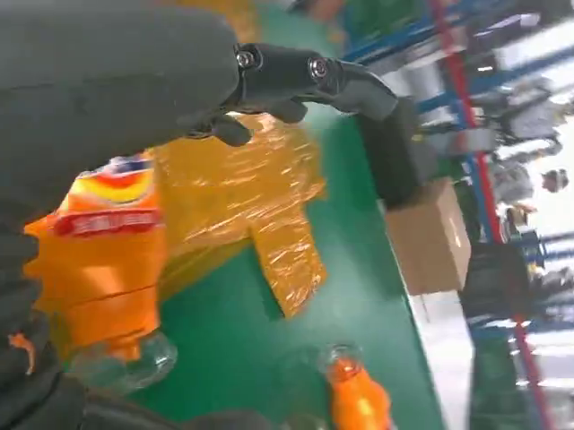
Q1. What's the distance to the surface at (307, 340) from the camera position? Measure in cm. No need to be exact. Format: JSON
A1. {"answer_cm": 48}

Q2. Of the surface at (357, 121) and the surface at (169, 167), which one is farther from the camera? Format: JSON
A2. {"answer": "surface at (357, 121)"}

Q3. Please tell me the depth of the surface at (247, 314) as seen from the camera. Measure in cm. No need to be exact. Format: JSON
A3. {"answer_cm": 41}

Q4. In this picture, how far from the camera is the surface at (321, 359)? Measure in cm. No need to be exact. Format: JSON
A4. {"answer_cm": 49}

